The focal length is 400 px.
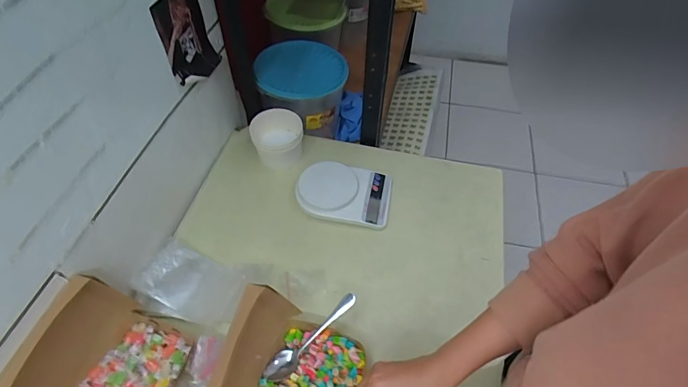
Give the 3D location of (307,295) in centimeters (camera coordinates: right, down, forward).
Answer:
(-6.1, 17.2, 66.9)

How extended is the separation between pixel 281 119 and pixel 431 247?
39.3 cm

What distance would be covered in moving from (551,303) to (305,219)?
0.442 meters

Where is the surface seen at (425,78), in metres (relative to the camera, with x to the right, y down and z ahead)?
(0.291, -0.408, 1.416)

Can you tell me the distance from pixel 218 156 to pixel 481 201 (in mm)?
548

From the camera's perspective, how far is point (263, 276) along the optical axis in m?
0.680

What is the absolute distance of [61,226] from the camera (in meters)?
0.479

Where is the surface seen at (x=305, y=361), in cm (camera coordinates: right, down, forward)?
(-5.6, 24.6, 58.3)

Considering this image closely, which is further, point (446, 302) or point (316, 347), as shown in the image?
point (446, 302)

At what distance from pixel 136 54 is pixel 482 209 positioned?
624 mm

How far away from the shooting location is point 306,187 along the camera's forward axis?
29.38 inches

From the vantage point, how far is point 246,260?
69.4 centimetres

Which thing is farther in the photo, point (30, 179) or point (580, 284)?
point (30, 179)

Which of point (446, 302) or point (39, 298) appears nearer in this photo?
point (39, 298)

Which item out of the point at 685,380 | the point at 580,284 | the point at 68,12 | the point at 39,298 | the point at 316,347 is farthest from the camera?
the point at 316,347

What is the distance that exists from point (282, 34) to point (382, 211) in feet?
1.661

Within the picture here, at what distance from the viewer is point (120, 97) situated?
0.536 m

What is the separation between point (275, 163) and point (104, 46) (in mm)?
365

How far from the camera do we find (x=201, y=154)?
79.8 cm

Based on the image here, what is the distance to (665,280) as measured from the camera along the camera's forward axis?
24.6 centimetres

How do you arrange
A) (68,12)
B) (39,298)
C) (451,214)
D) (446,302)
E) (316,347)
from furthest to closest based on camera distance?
(451,214) → (446,302) → (316,347) → (39,298) → (68,12)

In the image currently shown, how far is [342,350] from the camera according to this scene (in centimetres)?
57.4

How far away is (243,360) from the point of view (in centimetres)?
55.9
